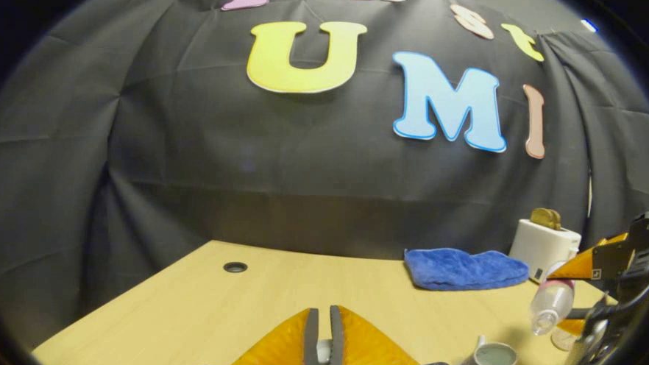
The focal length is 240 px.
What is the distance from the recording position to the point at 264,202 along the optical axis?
0.590 metres

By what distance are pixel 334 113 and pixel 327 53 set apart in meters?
0.210

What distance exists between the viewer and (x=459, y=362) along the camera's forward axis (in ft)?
0.605

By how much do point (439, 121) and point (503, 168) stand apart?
27.1 cm

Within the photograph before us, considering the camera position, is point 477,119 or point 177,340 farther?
point 477,119

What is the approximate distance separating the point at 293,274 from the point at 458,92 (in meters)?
0.726

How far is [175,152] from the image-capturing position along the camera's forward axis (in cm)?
55.3

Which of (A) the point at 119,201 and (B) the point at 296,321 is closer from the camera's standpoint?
(B) the point at 296,321

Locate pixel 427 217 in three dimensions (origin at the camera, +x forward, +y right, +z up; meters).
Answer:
(0.588, 0.280, -0.101)

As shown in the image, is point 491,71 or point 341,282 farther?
point 491,71

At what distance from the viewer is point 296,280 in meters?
0.451

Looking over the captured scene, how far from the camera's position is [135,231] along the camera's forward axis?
0.547m

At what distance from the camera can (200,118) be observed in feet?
1.809

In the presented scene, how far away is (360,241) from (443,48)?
2.463 feet

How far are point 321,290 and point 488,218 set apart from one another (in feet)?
1.794

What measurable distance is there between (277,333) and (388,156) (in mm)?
551

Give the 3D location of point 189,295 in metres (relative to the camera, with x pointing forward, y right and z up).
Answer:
(0.320, -0.242, -0.220)

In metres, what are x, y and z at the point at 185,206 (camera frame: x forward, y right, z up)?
(0.588, -0.398, -0.067)

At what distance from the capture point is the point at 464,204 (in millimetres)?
583

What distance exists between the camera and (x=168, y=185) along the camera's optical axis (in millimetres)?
566

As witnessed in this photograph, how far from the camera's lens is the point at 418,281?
1.457 feet

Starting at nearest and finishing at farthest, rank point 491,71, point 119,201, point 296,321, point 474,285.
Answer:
1. point 296,321
2. point 474,285
3. point 119,201
4. point 491,71

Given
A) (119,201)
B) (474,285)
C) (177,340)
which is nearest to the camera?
(177,340)
